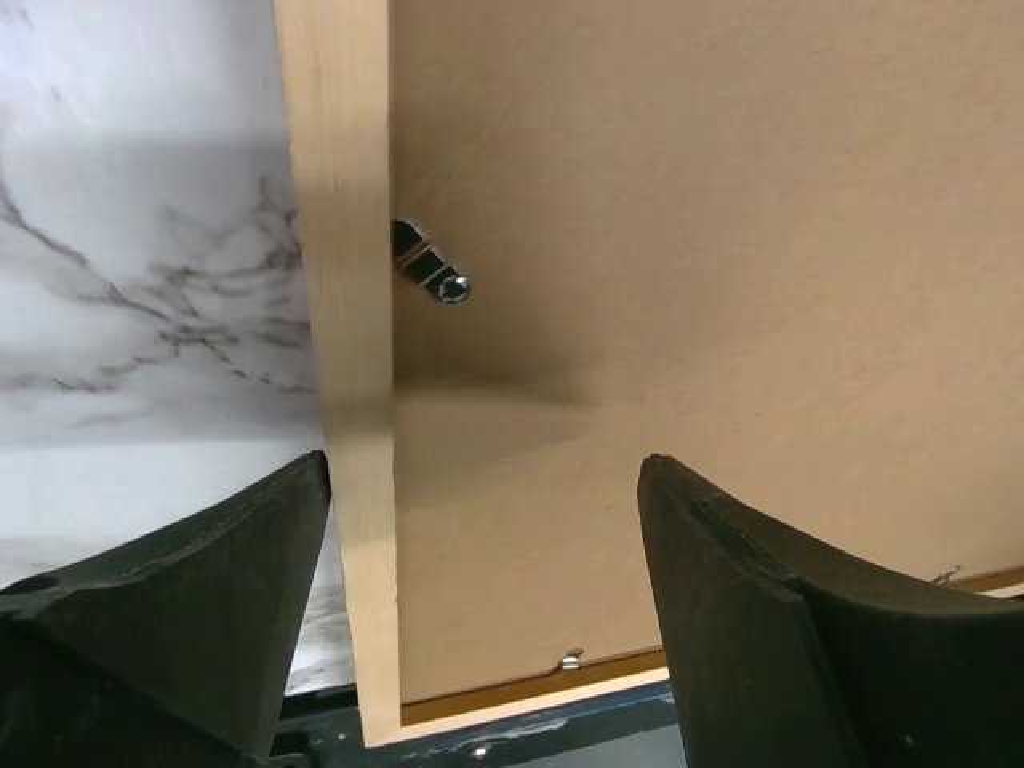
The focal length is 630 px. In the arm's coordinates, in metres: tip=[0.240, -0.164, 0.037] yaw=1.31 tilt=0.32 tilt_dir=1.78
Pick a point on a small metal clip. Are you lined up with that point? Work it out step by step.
Small metal clip: at (421, 263)
Where the gripper would land: (472, 422)
Gap right in the image ≈ -0.009 m
Gap up in the image ≈ 0.047 m
Image right, in the arm's axes = (cos(yaw), sin(yaw)) = (cos(1.31), sin(1.31)) = (0.258, 0.966)
Image up, in the arm's axes = (-sin(yaw), cos(yaw)) = (-0.966, 0.258)
Move = gap right × image right + gap up × image up = -0.009 × (0.258, 0.966) + 0.047 × (-0.966, 0.258) = (-0.048, 0.003) m
New position = tip + move = (0.240, -0.164) + (-0.048, 0.003) = (0.192, -0.161) m
Length of the move = √((-0.048)² + 0.003²) = 0.048 m
Lined up (within 0.02 m)? 0.048 ≥ 0.02, so no
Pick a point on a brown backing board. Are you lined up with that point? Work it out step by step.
Brown backing board: at (730, 216)
Where the gripper would land: (472, 422)
Gap right in the image ≈ 0.063 m
Gap up in the image ≈ 0.049 m
Image right, in the arm's axes = (cos(yaw), sin(yaw)) = (cos(1.31), sin(1.31)) = (0.258, 0.966)
Image up, in the arm's axes = (-sin(yaw), cos(yaw)) = (-0.966, 0.258)
Move = gap right × image right + gap up × image up = 0.063 × (0.258, 0.966) + 0.049 × (-0.966, 0.258) = (-0.031, 0.073) m
New position = tip + move = (0.240, -0.164) + (-0.031, 0.073) = (0.209, -0.091) m
Length of the move = √((-0.031)² + 0.073²) = 0.079 m
Lined up (within 0.02 m)? 0.079 ≥ 0.02, so no
